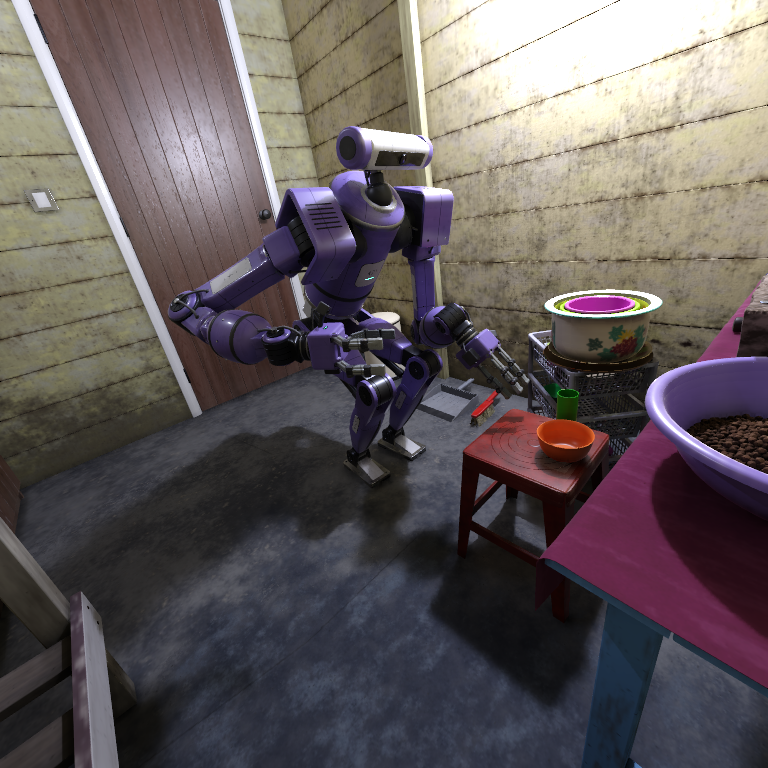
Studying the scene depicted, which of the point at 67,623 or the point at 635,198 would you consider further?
the point at 635,198

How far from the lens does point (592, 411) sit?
4.143 feet

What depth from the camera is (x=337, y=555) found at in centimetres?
111.3

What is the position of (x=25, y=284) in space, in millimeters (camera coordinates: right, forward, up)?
(-1573, 1594, 437)

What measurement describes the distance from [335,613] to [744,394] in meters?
0.96

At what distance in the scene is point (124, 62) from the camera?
1.64 meters

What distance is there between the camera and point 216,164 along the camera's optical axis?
196.2 centimetres

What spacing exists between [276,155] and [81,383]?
64.43 inches

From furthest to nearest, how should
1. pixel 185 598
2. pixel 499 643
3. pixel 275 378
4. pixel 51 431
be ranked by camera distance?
pixel 275 378, pixel 51 431, pixel 185 598, pixel 499 643

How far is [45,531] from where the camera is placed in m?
1.43

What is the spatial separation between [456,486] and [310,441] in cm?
74.9

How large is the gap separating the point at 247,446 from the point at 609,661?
1.65m

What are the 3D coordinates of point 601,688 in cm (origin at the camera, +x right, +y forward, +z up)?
(25.9, 43.3, -36.3)

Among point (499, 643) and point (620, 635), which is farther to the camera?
point (499, 643)

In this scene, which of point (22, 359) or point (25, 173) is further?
point (22, 359)

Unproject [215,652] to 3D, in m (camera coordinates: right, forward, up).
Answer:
(-0.420, 0.906, -0.670)

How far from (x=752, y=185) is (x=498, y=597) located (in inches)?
50.18

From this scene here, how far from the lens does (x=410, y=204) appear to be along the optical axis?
41.97 inches

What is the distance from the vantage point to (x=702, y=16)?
922mm

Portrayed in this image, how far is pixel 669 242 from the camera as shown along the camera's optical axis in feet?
3.75

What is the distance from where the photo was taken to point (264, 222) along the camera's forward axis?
7.192ft

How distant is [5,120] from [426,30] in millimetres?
1723

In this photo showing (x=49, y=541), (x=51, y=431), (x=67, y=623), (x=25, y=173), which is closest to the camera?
(x=67, y=623)
